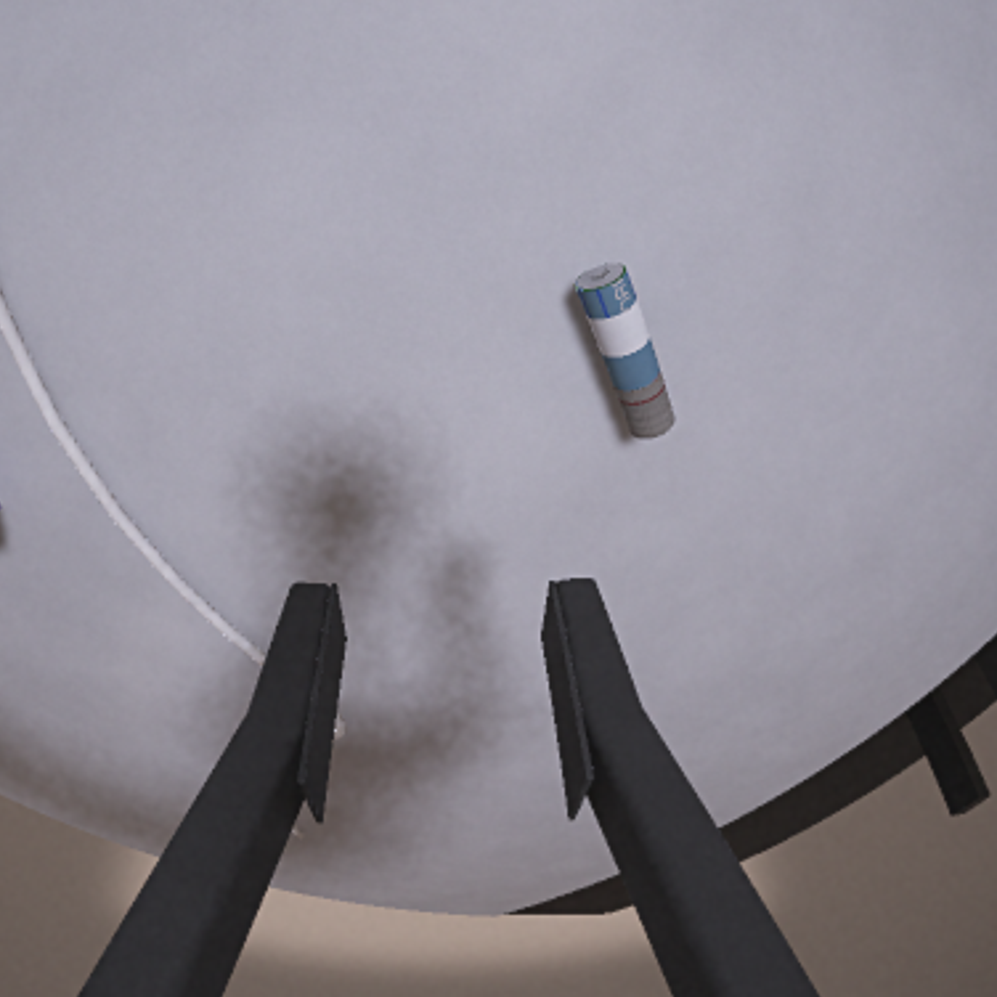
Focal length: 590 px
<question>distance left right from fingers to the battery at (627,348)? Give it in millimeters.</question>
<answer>right by 48 millimeters</answer>
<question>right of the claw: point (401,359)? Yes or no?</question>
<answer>no</answer>
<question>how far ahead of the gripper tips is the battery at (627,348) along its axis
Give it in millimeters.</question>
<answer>67 millimeters</answer>
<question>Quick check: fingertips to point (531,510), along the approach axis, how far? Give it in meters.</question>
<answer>0.085 meters</answer>
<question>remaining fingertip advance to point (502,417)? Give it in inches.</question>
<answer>3.3 inches</answer>
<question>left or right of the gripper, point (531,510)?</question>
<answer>right</answer>
